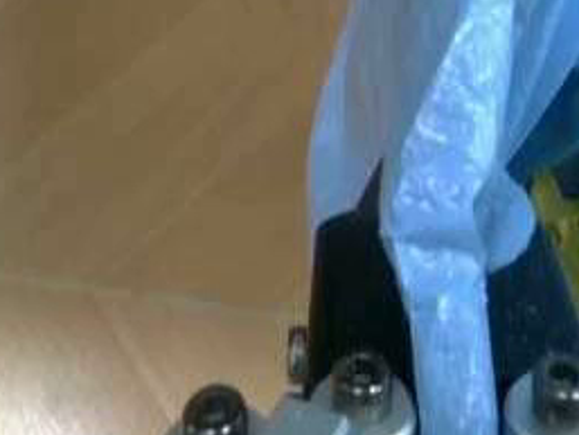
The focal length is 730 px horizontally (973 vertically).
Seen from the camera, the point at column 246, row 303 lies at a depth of 83.4cm.
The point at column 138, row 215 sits 84.5cm from the camera.
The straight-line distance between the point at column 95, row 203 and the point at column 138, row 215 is 4.8cm.
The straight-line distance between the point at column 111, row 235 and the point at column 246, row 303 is 15.9cm.
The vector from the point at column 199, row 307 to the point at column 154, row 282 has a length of 5.3cm.
